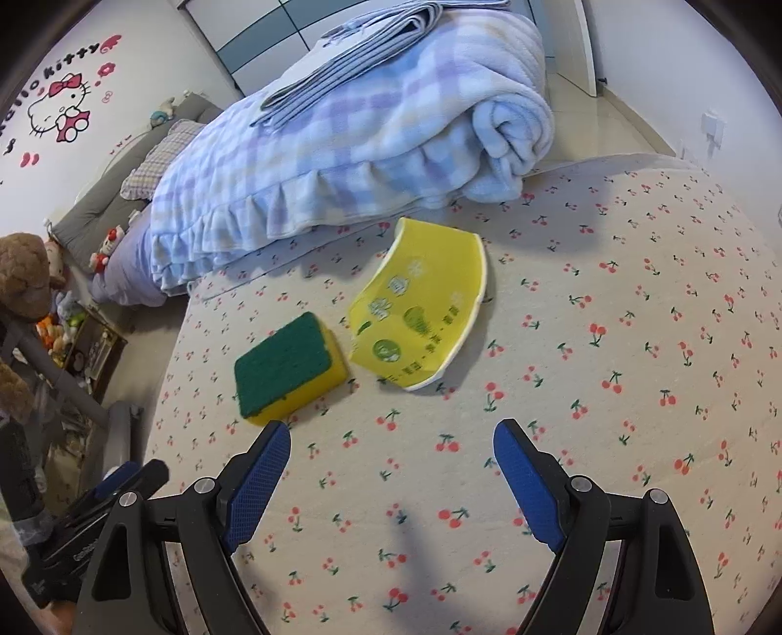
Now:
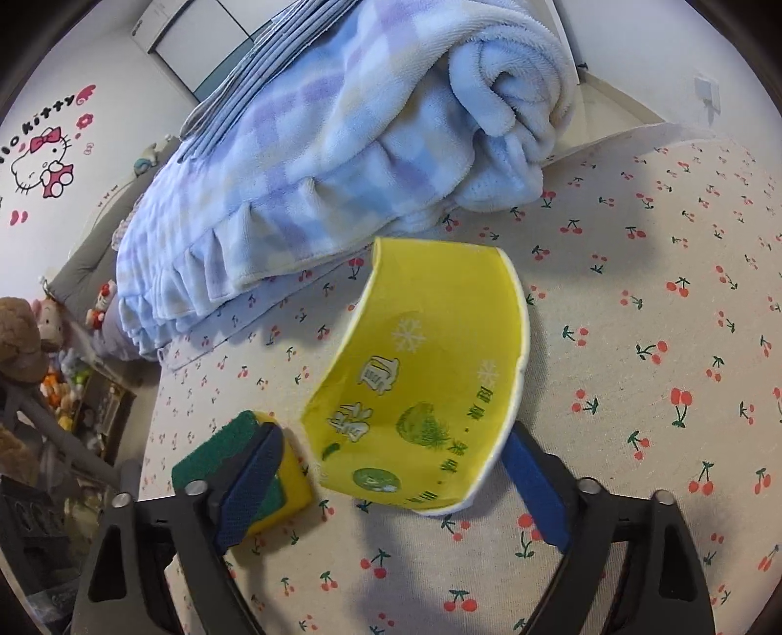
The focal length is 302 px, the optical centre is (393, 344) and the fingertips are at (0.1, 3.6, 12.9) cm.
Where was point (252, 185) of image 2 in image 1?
[322, 157]
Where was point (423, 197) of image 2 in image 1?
[442, 187]
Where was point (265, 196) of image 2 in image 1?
[332, 167]
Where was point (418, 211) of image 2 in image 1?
[436, 195]
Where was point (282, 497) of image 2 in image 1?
[329, 359]
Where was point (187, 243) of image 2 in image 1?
[251, 191]
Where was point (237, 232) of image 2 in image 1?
[307, 189]
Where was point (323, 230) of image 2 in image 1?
[370, 198]
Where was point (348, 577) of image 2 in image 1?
[366, 433]
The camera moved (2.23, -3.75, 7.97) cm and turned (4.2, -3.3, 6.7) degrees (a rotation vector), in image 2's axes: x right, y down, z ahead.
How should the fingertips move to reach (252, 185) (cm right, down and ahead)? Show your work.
Same point in image 1: (322, 157)
Lens distortion: too large to triangulate
Depth ≈ 15.5 cm
Right of the camera ≈ -8.8 cm
Down from the camera ≈ -9.9 cm
From the fingertips = (right, down, depth) - fingertips = (-8.8, -9.9, 15.5) - (0.1, 3.6, 12.9) = (-8.9, -13.5, 2.6) cm
Is that point where the fingertips would close? no
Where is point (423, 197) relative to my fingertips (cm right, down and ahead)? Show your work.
Same point in image 1: (442, 187)
Lens distortion: large, but it mostly cancels out here
Without the rotation = (442, 187) rotated by (-4.2, 3.3, -6.7) degrees = (441, 207)
Disparity in x = 441 - 423 = 18 px
Pixels from centre = 441 - 393 = 48 px
Depth = (focal length · move right - pixels from centre · move ahead) / disparity = (302 · 2.23 - 48 · 7.97) / 18 = (673.46 - 382.56) / 18 = 290.9 / 18 = 16.2 cm
Right of the camera ≈ 1.7 cm
Down from the camera ≈ -8.7 cm
From the fingertips = (right, down, depth) - fingertips = (1.7, -8.7, 16.2) - (0.1, 3.6, 12.9) = (1.6, -12.3, 3.3) cm
Is that point where the fingertips would close? no
